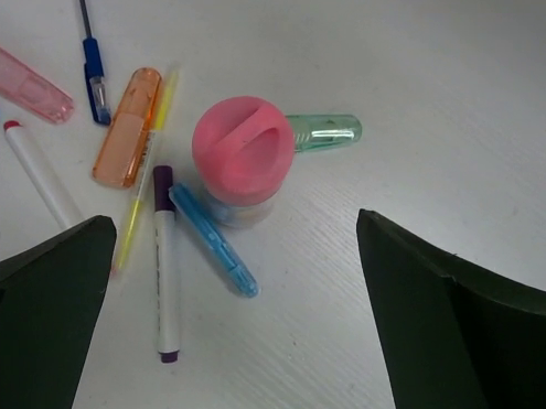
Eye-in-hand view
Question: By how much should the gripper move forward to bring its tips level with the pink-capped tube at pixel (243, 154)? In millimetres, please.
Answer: That'd be 29mm.

